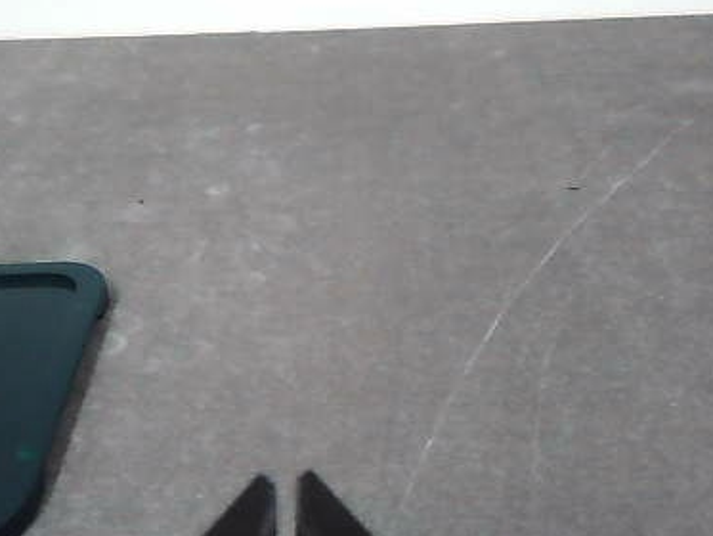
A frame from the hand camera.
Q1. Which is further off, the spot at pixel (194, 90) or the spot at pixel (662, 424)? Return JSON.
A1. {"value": "spot at pixel (194, 90)"}

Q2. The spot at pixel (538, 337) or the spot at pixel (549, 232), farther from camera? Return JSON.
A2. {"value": "spot at pixel (549, 232)"}

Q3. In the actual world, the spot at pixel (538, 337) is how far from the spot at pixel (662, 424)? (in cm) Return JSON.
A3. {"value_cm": 6.0}

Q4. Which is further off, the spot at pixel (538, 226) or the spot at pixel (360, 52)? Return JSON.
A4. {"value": "spot at pixel (360, 52)"}

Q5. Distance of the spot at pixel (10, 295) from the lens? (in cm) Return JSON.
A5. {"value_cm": 36.9}

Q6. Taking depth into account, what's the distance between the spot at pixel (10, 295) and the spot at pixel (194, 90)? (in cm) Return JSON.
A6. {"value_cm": 26.3}

